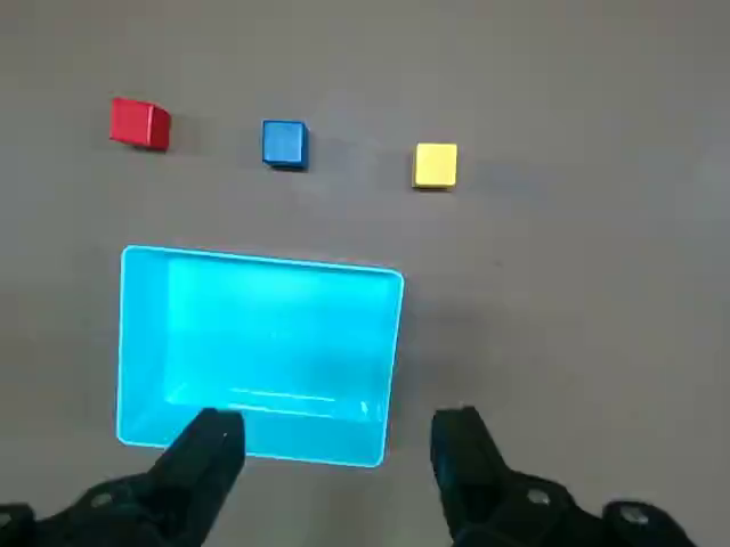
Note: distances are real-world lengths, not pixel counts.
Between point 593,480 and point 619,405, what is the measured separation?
12.0 cm

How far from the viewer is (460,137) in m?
0.578

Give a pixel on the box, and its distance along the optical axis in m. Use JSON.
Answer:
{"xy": [389, 364], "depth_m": 0.529}

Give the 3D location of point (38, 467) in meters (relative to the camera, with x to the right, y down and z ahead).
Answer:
(-0.479, 0.276, 0.635)

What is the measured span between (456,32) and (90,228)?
1.795 ft

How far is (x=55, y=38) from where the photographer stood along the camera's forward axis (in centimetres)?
55.7

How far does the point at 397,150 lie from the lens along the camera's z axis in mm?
579

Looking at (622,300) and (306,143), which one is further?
(622,300)

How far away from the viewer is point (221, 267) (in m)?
0.596

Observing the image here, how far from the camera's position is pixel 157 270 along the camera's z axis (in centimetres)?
57.1

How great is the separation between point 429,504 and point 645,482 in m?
0.320

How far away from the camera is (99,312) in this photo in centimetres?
60.5

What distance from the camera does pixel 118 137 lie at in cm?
52.8

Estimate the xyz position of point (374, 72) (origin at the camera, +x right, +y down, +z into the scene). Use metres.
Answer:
(0.008, -0.266, 0.566)

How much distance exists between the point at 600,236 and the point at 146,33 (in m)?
0.652

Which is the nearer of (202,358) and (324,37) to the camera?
(324,37)

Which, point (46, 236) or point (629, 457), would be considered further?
point (629, 457)

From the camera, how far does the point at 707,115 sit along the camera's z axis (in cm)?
57.7
